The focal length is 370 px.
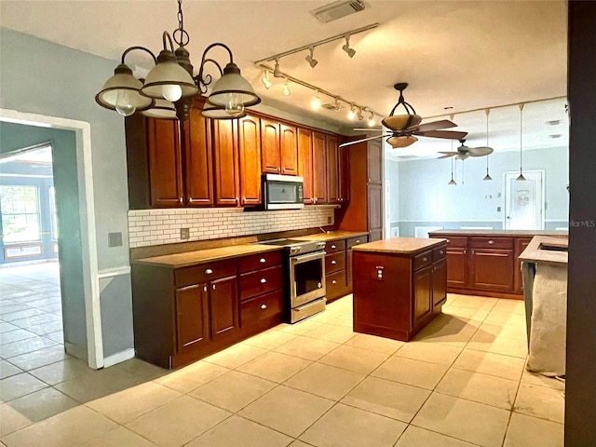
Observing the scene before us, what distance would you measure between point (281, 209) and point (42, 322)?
3274mm

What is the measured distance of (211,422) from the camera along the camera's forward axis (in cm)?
234

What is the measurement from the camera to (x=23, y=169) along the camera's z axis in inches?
364

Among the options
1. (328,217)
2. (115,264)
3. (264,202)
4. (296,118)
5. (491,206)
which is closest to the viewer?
(115,264)

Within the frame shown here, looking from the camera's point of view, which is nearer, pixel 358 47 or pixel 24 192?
pixel 358 47

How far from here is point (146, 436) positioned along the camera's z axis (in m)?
2.21

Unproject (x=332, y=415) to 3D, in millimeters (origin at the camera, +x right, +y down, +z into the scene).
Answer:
(225, 1239, 2373)

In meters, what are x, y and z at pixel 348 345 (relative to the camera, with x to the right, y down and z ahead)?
(0.49, 1.18, 3.56)

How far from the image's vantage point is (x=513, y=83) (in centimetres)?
408

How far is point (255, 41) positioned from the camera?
9.51 feet

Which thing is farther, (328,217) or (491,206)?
(491,206)

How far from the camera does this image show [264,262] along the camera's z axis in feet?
13.0

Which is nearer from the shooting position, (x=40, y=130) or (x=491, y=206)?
(x=40, y=130)

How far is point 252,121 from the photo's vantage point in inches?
171

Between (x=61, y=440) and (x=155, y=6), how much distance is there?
8.90ft

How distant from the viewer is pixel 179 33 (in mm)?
2713

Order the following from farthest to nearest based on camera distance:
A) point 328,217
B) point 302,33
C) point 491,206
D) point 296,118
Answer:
point 491,206
point 328,217
point 296,118
point 302,33

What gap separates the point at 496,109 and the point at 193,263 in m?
4.68

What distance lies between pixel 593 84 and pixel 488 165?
837 cm

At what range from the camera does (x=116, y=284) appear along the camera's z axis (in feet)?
10.7

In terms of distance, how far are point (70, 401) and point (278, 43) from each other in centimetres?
309

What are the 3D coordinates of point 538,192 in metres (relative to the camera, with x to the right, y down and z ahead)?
(5.64, -0.73, 8.63)

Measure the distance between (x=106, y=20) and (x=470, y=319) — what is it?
14.7 feet
